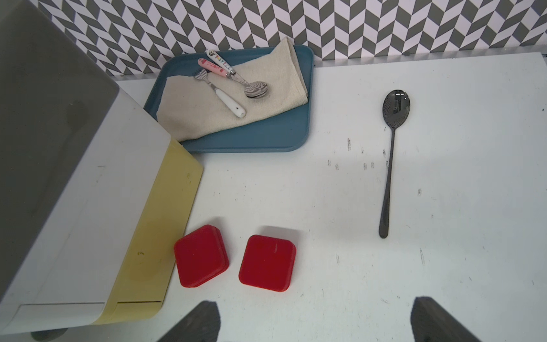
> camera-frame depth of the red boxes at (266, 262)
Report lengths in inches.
Somewhere near 10.2 inches.
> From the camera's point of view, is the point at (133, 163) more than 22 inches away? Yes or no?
No.
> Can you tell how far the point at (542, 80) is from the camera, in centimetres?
The depth is 29.4 centimetres.
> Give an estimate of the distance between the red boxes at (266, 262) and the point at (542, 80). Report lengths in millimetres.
That's roughly 490 millimetres.
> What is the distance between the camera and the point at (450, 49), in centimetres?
36.3 centimetres.
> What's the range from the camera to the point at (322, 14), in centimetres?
It's roughly 36.6 centimetres from the lens.
